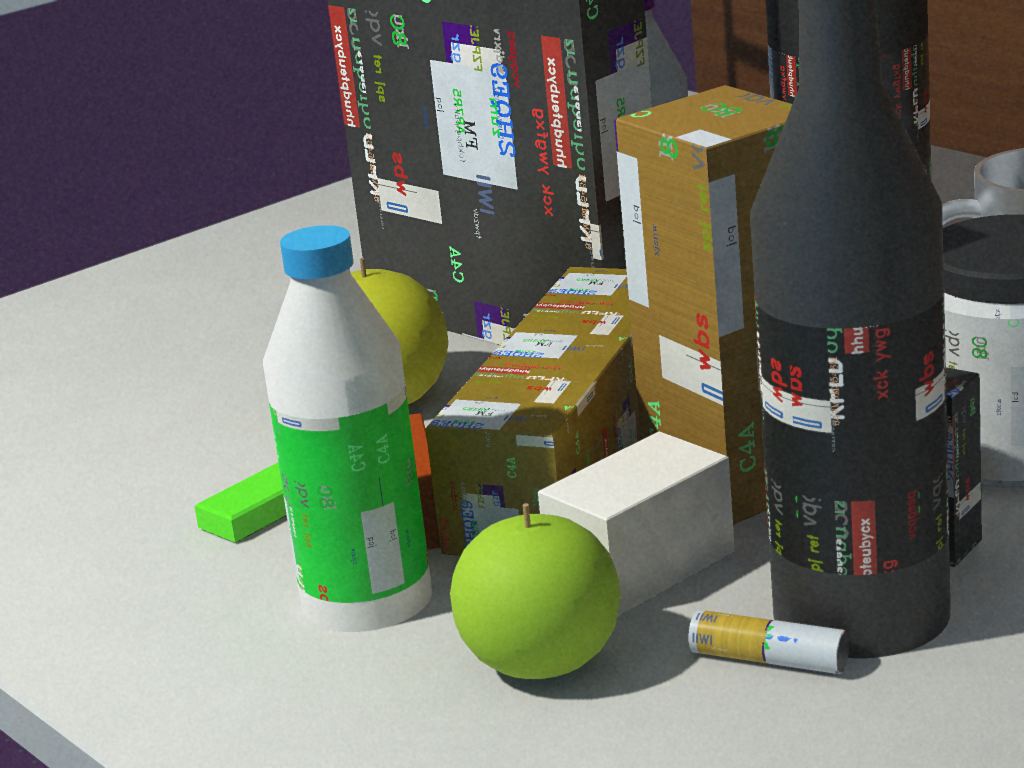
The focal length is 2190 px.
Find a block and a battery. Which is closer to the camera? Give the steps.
Block: at (244, 506), depth ≈ 107.0 cm
Battery: at (769, 641), depth ≈ 90.8 cm
Depths: 90.8 < 107.0
Answer: battery
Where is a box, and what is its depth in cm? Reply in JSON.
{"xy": [537, 407], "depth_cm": 101.5}
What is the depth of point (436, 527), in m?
1.036
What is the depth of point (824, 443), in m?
0.878
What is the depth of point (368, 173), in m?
1.284
